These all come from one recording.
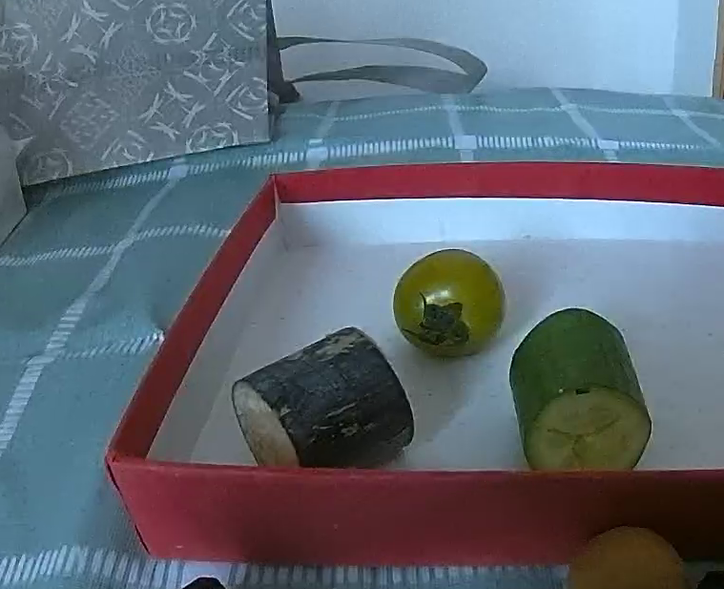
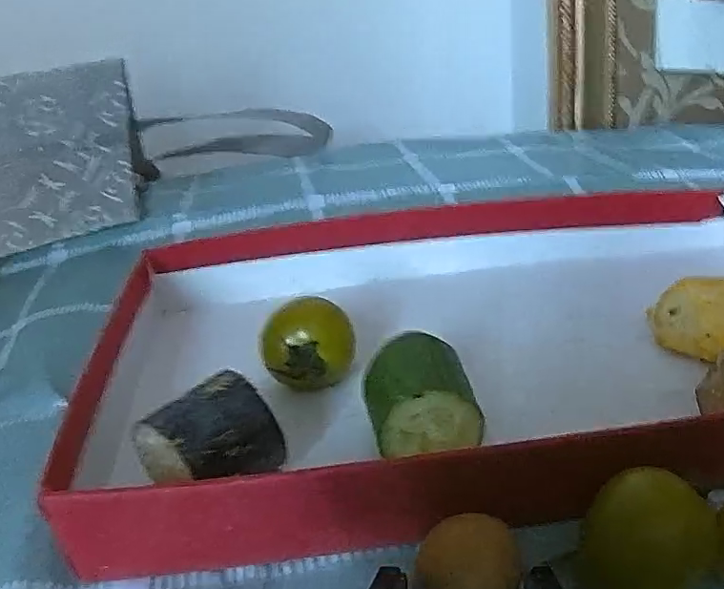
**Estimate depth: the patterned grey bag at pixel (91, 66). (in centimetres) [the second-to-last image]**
43.6cm

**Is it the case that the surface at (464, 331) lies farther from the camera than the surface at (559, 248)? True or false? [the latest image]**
false

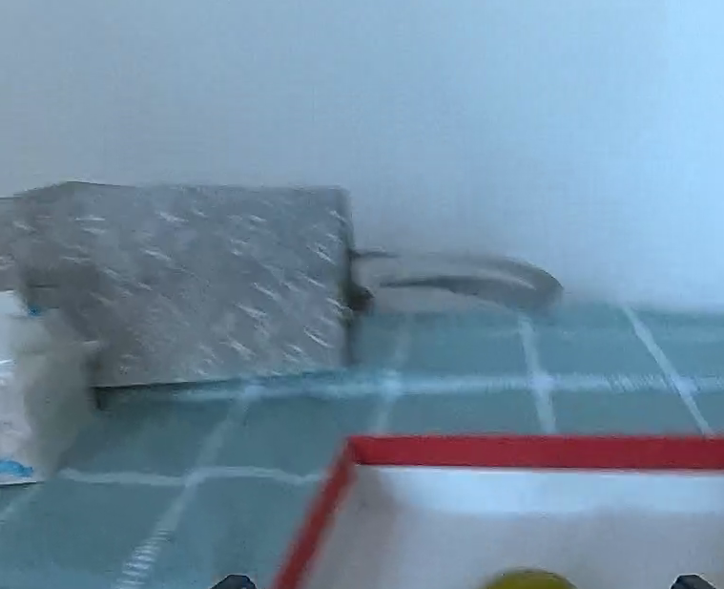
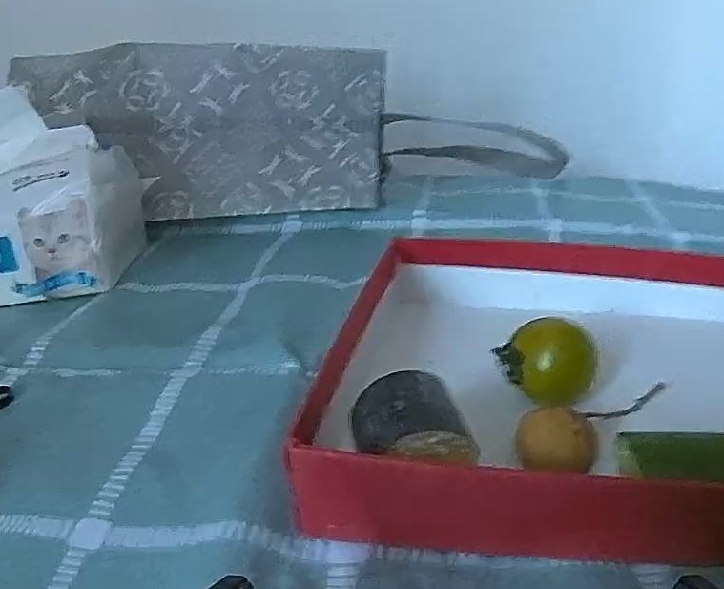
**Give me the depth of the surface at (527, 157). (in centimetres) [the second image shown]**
58.0cm

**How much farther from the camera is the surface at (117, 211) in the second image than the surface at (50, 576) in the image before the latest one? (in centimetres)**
20.5cm

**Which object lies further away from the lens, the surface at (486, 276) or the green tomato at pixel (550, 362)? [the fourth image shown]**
the surface at (486, 276)

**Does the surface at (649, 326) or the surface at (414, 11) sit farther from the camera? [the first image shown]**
the surface at (414, 11)

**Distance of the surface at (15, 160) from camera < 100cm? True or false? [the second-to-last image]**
true

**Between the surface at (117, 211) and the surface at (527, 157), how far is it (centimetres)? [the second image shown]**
32.7cm

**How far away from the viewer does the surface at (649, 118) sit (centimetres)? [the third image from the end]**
77.4cm

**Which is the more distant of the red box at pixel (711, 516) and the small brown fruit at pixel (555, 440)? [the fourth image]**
the small brown fruit

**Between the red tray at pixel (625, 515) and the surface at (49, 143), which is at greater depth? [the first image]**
the surface at (49, 143)

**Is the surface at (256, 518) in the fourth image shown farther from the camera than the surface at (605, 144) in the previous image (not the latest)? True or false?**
false

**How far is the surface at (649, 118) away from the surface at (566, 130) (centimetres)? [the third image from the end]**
11.8cm

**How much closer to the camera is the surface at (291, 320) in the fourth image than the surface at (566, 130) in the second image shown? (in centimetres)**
39.0cm

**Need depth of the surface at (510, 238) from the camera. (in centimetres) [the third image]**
74.1cm

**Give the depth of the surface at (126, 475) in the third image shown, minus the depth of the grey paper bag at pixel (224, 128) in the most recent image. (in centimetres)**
-15.3cm

